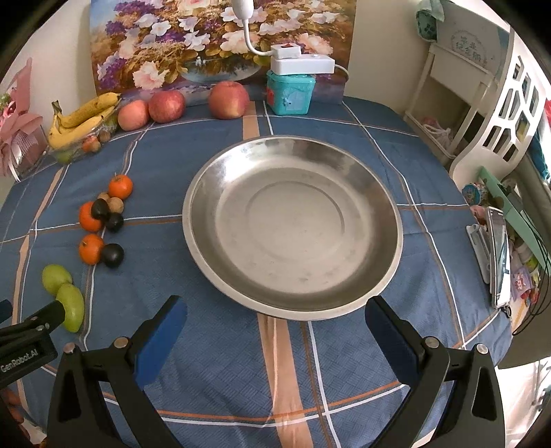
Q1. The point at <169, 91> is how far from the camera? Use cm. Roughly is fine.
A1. ~30 cm

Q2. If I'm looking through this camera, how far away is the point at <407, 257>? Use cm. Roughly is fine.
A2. ~22 cm

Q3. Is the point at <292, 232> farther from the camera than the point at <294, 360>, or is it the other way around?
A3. the point at <292, 232>

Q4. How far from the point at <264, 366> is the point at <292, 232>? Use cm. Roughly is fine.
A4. ~14 cm

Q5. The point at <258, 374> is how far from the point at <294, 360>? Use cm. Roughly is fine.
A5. ~3 cm

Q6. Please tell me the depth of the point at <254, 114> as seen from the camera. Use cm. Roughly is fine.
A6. ~35 cm

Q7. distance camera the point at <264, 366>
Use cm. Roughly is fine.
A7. ~15 cm

